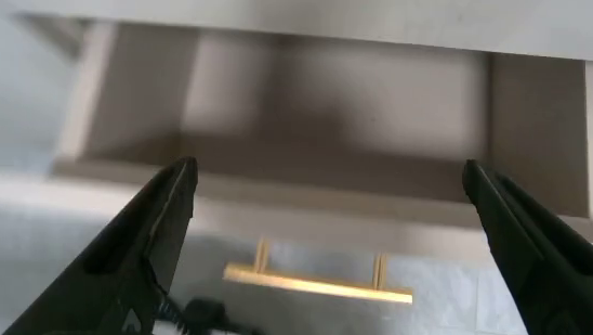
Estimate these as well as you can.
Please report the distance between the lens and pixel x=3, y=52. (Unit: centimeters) 28 centimeters
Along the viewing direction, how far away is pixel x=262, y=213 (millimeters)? 215 millimeters
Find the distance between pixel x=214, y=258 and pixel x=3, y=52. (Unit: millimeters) 554 millimeters
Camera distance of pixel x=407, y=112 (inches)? 15 inches
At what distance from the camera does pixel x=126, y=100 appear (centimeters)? 28 centimeters
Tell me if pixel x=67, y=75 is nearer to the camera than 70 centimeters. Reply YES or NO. YES
